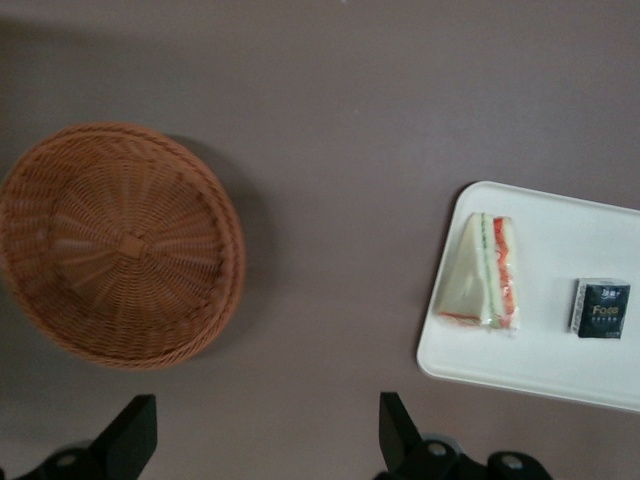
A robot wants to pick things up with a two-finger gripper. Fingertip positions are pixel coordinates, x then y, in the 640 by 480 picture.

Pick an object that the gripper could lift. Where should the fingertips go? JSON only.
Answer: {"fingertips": [[482, 332], [523, 270]]}

